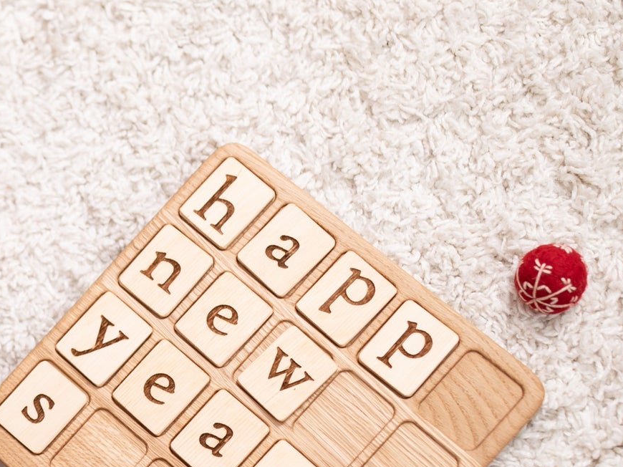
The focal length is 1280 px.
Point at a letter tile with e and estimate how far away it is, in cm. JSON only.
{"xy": [160, 387], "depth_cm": 56.6}
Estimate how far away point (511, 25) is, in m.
0.59
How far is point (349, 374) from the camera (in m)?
0.56
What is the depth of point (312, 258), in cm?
56.9
